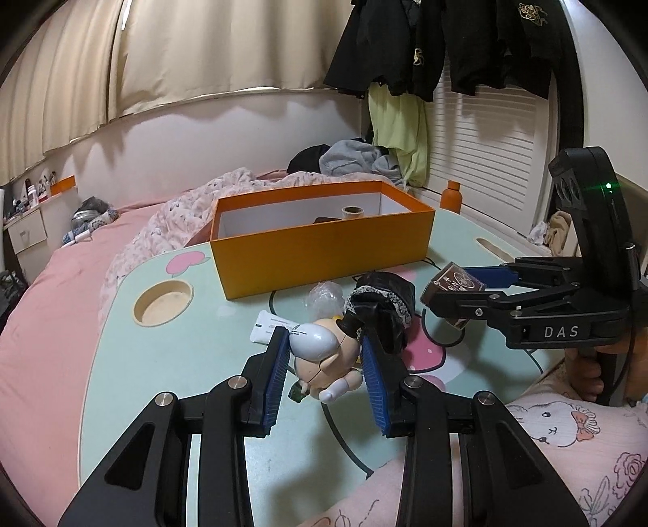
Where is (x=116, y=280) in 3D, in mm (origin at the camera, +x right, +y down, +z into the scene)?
(-575, 23, 517)

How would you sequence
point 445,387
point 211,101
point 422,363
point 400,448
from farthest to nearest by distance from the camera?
point 211,101, point 422,363, point 445,387, point 400,448

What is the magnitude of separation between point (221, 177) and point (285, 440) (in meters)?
1.22

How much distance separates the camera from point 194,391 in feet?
0.49

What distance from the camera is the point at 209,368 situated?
0.17 m

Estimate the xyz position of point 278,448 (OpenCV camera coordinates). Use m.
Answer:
(-0.027, 0.106, 0.122)

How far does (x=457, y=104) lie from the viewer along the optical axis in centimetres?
68.7

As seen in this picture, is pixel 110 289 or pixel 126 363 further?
pixel 110 289

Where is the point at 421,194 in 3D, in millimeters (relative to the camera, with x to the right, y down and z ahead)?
(450, -355, 1034)

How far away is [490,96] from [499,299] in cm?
87.5

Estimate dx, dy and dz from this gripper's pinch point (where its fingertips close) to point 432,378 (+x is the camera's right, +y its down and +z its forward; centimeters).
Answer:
(8.0, 4.2, 2.6)

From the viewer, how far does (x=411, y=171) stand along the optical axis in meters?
0.95

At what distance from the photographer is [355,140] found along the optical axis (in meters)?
1.20

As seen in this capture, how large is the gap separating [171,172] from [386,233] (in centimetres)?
138.8

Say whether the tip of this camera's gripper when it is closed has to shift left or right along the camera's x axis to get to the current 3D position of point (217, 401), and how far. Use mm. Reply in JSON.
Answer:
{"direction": "left", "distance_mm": 32}

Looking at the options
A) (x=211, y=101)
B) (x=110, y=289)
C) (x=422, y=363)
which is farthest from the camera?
(x=211, y=101)

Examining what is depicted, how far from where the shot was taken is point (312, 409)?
5.73 inches

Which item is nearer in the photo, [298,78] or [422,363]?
[422,363]

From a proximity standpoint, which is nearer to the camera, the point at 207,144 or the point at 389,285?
the point at 389,285

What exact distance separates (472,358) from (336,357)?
0.14m

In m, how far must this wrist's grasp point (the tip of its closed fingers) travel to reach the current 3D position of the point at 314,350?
0.03

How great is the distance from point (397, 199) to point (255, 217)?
196 millimetres

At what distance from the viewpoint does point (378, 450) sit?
120 mm

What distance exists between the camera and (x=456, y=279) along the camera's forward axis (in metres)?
0.17

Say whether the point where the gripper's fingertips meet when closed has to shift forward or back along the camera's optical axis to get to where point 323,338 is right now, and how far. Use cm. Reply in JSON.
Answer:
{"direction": "back", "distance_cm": 2.6}

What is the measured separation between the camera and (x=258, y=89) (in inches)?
40.47

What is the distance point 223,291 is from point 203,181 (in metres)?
1.27
